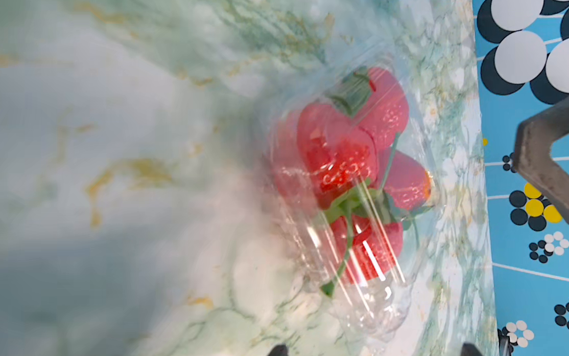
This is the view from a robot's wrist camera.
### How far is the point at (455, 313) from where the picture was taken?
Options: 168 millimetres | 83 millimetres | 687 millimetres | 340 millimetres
340 millimetres

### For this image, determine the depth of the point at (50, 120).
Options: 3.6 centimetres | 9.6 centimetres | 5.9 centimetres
9.6 centimetres

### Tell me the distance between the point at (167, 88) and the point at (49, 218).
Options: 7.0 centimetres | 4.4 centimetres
4.4 centimetres

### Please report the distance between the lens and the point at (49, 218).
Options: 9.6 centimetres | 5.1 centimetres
9.6 centimetres

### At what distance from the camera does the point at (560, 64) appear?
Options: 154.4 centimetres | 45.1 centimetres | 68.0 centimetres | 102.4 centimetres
45.1 centimetres

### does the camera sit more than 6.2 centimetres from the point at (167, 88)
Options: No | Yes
Yes

